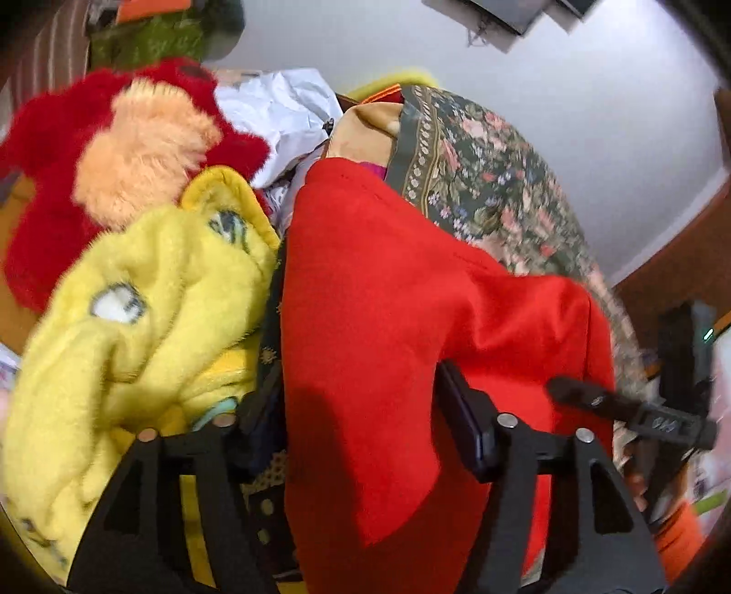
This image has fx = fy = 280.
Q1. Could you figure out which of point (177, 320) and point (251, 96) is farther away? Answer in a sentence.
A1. Between point (177, 320) and point (251, 96), the greater distance from the camera belongs to point (251, 96).

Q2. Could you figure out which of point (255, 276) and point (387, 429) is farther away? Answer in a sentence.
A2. Between point (255, 276) and point (387, 429), the greater distance from the camera belongs to point (255, 276).

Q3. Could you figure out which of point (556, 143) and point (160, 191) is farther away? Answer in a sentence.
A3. Between point (556, 143) and point (160, 191), the greater distance from the camera belongs to point (556, 143).

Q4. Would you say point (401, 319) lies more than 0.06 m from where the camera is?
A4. Yes.

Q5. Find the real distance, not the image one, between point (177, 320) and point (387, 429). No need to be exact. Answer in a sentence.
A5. In the real scene, point (177, 320) and point (387, 429) are separated by 0.15 m, point to point.

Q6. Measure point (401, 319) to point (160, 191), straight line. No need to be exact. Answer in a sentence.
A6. The Euclidean distance from point (401, 319) to point (160, 191) measures 0.19 m.

